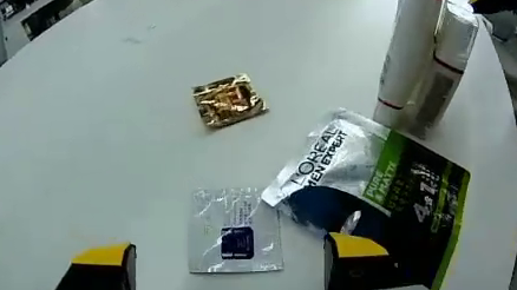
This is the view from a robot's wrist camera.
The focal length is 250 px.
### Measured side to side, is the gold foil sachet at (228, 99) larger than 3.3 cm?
Yes.

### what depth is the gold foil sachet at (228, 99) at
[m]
Around 0.249 m.

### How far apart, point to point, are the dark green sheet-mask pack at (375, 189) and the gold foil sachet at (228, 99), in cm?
Around 16.0 cm.

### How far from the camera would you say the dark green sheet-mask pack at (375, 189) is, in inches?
Around 6.2 in.

